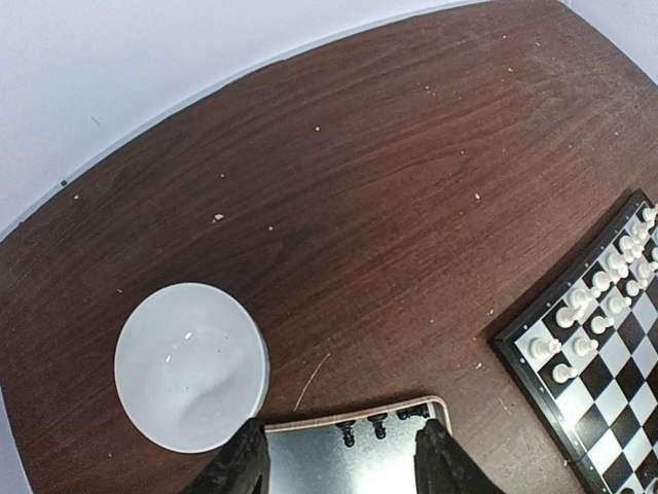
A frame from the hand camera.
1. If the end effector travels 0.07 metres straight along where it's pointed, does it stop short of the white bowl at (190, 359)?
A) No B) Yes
B
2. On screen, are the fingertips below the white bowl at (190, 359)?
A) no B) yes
B
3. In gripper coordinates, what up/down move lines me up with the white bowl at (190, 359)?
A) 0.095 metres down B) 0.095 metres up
A
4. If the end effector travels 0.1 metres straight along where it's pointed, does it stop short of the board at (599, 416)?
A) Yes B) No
B
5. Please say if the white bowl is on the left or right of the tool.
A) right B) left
B
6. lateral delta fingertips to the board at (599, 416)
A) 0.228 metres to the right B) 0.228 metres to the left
A
